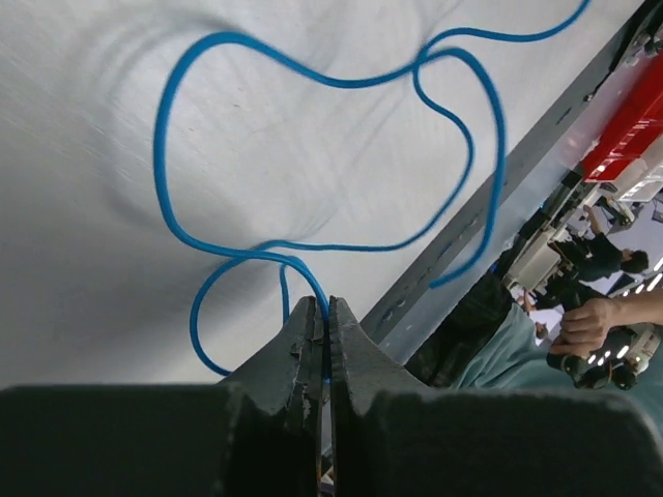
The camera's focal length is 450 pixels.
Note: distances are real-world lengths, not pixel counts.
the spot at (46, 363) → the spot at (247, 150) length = 62 mm
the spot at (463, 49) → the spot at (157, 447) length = 149 mm
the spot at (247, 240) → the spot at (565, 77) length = 254 mm
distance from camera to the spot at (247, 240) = 121 mm
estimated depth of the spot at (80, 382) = 106 mm
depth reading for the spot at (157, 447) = 30 mm
